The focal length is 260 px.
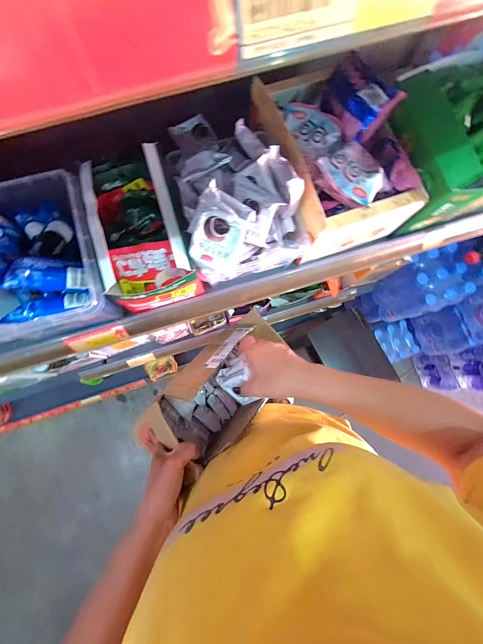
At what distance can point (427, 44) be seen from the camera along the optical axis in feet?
1.765

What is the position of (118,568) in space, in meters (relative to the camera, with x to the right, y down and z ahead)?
(-0.132, 0.265, 0.284)

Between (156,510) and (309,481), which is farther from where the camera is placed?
(156,510)

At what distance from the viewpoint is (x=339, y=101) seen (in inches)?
15.25

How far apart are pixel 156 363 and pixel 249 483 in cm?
91.6

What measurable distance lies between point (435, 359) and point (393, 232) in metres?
1.087

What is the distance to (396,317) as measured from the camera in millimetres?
881

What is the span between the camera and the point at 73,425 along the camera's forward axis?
51.28 inches

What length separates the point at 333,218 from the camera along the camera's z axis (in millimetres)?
356

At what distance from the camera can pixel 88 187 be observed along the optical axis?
339mm

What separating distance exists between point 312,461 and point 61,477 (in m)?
1.563

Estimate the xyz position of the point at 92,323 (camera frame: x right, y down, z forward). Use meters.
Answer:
(-0.220, 0.003, 0.392)

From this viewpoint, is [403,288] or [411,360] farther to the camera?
[411,360]

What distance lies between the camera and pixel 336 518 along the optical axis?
192mm

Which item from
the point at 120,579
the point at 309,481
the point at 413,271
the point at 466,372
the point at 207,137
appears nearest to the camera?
the point at 309,481

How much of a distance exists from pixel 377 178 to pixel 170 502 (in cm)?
48.8

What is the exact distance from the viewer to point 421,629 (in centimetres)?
13.6

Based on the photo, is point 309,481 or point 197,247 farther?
point 197,247

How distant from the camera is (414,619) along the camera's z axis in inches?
5.53

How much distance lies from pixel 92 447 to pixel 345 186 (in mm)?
1571

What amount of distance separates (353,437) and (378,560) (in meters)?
0.240

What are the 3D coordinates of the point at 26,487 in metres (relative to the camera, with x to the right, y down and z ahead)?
(-1.030, 0.793, 1.269)

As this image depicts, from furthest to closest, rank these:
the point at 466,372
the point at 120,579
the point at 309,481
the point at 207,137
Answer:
the point at 466,372 → the point at 207,137 → the point at 120,579 → the point at 309,481
